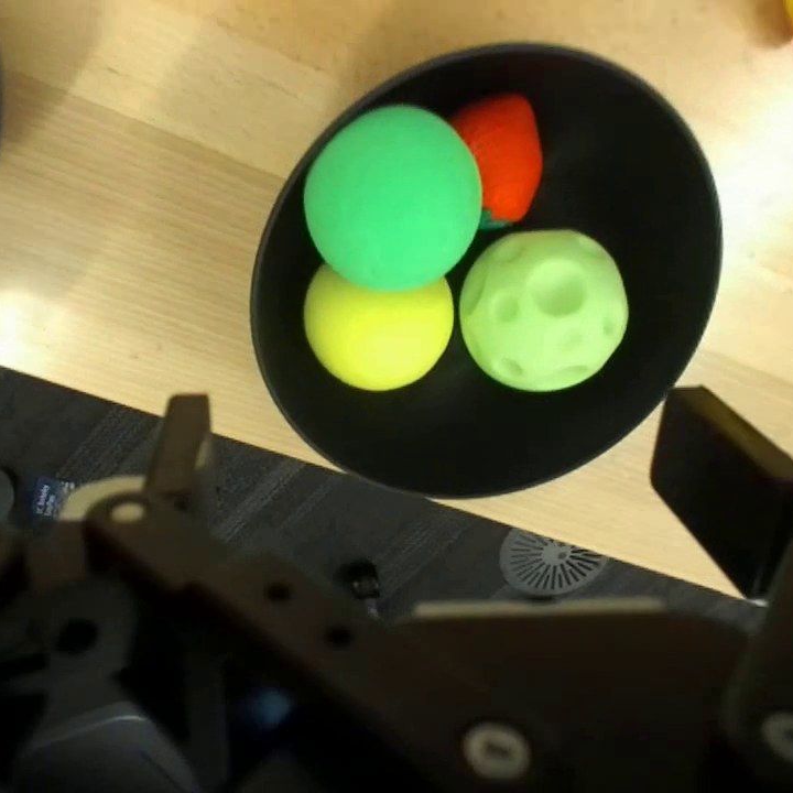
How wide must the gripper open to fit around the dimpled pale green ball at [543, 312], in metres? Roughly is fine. Approx. 0.06 m.
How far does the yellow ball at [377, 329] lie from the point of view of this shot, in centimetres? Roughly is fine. Approx. 30 cm.
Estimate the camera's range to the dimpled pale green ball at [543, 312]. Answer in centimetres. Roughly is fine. Approx. 30 cm.
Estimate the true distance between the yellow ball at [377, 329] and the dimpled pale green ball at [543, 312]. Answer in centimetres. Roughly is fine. Approx. 6 cm.
